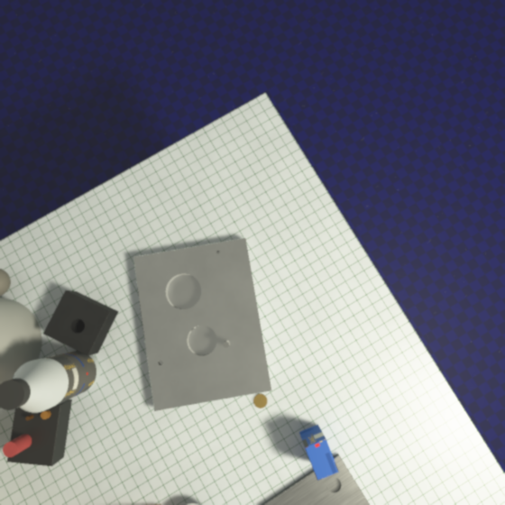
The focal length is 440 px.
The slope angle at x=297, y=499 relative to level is 0°.
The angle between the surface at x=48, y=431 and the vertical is 90°.
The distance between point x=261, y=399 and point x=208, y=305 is 15.3 centimetres.
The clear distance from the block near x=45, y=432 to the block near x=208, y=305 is 11.9 centimetres.
